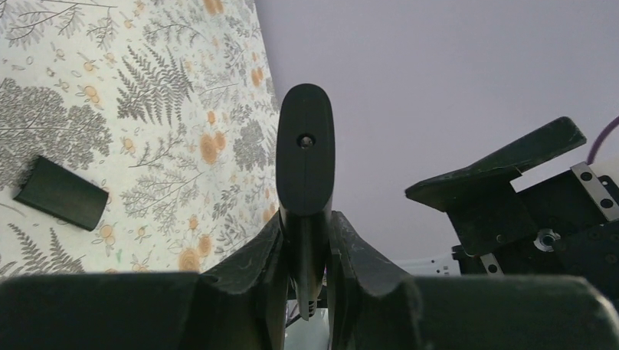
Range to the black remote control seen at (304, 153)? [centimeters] 8.2 centimeters
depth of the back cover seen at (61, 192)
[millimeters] 265 millimeters
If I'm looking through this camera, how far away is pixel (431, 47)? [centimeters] 74.7 centimeters
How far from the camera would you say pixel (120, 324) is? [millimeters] 31 millimeters
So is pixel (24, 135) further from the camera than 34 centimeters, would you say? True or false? False
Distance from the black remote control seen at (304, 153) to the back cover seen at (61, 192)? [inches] 10.6 inches
